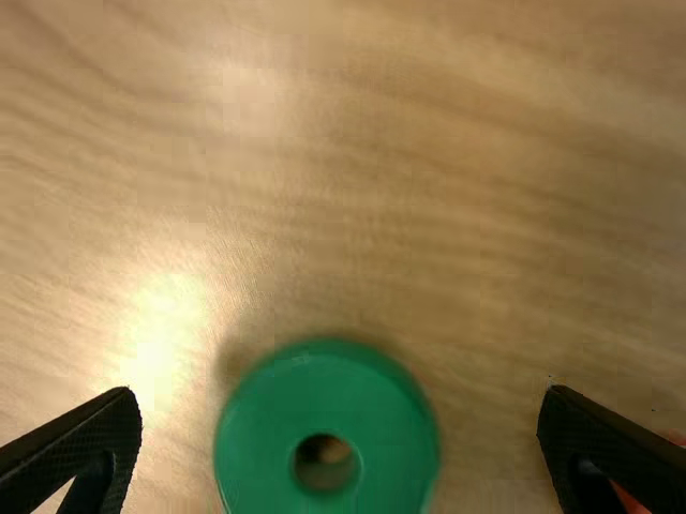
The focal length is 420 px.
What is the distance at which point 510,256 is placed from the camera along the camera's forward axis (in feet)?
0.381

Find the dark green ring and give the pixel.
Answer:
(273, 428)

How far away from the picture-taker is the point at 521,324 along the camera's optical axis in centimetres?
11.6

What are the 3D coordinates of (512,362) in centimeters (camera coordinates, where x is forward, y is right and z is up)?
(11.6, 4.9, -2.9)

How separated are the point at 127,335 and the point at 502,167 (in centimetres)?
11.9

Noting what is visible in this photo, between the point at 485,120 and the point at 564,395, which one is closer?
the point at 564,395

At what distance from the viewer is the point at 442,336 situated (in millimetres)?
117

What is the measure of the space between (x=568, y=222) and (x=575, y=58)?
0.046 meters

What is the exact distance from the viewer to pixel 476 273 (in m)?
0.117

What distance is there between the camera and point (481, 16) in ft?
0.383

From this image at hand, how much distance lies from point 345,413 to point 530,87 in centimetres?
10.2

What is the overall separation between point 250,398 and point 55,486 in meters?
0.041

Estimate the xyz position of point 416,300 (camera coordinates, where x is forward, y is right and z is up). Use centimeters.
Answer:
(11.8, 2.3, -1.2)

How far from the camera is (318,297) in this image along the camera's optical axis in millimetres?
119

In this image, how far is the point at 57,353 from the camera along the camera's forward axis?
0.124 metres

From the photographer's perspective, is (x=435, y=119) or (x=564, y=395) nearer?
(x=564, y=395)

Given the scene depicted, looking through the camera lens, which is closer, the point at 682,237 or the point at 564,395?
the point at 564,395

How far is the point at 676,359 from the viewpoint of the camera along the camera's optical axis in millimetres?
113
